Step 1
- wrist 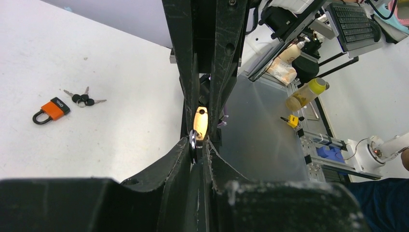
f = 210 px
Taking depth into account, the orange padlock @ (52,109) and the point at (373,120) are 253.7 cm apart.
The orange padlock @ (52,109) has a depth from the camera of 48.5 cm.
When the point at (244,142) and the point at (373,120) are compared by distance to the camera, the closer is the point at (244,142).
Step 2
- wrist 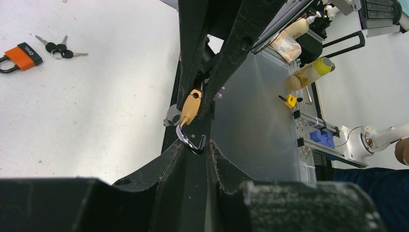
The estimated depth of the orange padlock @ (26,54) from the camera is 41.1 cm.
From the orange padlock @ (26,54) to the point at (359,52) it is 275.1 cm.
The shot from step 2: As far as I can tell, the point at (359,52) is 219.1 cm from the camera.
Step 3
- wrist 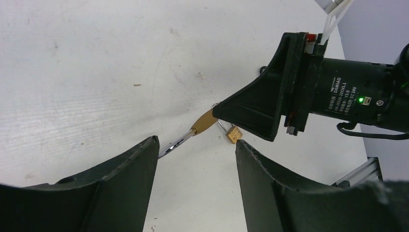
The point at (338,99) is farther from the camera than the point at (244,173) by 6.8 cm.
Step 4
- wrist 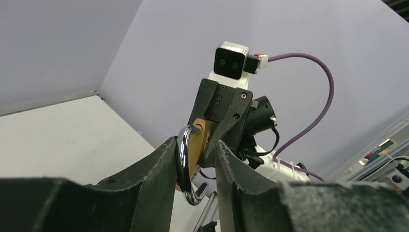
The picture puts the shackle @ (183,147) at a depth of 14.7 cm.
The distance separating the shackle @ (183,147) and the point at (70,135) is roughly 74.2 cm.
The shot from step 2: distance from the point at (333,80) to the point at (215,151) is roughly 274.1 cm
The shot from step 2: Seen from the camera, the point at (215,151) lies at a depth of 11.5 cm.
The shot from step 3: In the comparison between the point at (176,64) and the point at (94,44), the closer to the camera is the point at (94,44).
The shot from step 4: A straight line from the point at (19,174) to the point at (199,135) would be 62.4 cm long.
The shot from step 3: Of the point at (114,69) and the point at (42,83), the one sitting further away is the point at (114,69).
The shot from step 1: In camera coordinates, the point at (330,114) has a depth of 242.7 cm.
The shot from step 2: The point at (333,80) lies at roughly 237.6 cm from the camera.
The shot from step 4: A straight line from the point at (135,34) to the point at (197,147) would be 84.1 cm long.
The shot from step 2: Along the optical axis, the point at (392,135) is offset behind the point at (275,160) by 11.3 cm.
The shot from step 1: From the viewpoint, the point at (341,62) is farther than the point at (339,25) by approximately 123.2 cm.
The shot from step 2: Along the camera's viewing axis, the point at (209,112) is 61.8 cm out.
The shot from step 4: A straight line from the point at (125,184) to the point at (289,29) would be 80.1 cm long.
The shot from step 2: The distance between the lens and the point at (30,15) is 46.3 cm.
